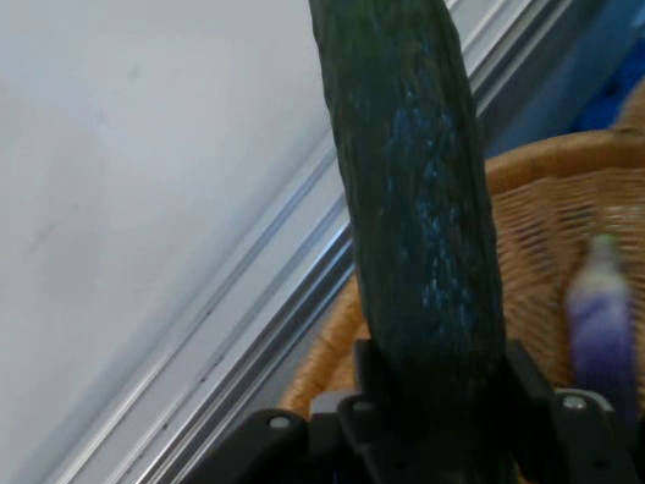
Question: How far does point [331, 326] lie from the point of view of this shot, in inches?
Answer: 14.8 in

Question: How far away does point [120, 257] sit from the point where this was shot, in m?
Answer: 0.509 m

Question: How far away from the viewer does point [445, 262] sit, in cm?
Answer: 15.2 cm

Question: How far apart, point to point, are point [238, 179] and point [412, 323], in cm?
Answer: 38.2 cm

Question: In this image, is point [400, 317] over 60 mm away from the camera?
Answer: yes

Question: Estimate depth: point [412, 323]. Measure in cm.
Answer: 15.6 cm

